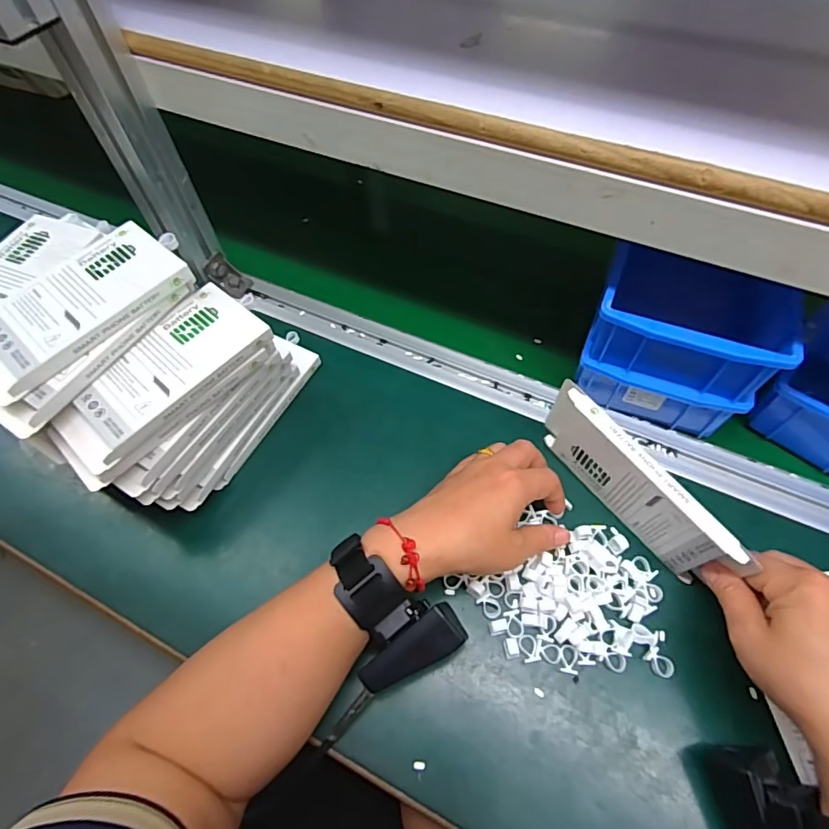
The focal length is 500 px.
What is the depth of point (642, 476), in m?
0.359
